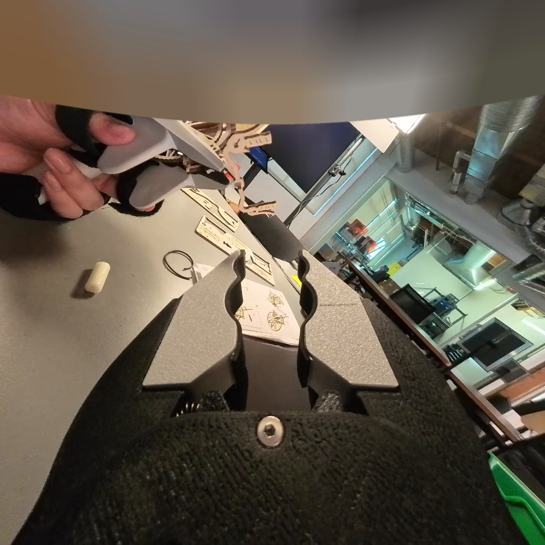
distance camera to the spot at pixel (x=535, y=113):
220.5 centimetres
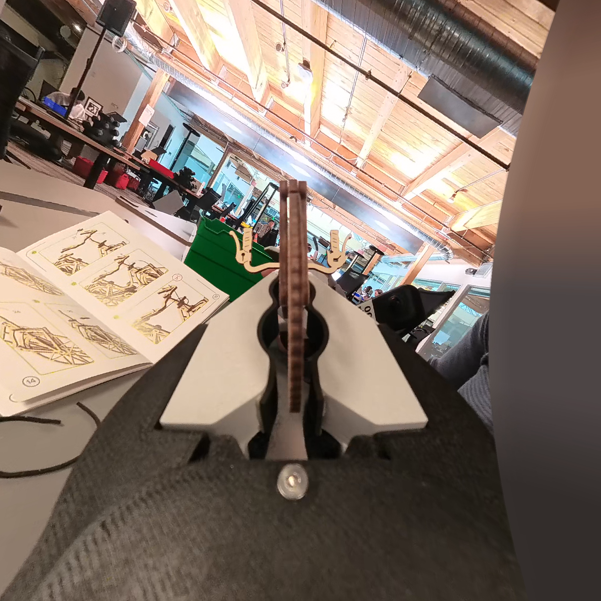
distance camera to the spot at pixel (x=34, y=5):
480.9 centimetres
